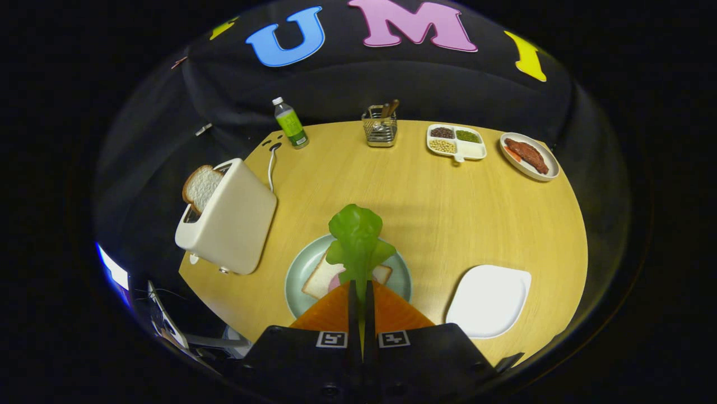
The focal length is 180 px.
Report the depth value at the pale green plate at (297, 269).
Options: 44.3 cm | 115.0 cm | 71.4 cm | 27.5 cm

27.5 cm

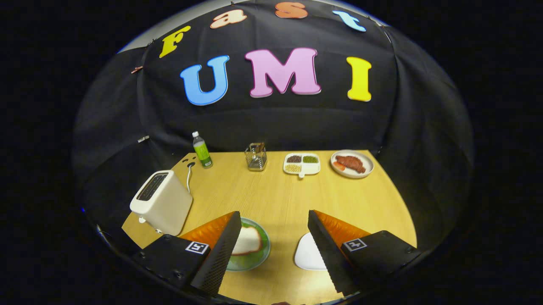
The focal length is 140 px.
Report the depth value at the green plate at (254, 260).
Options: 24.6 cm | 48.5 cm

24.6 cm

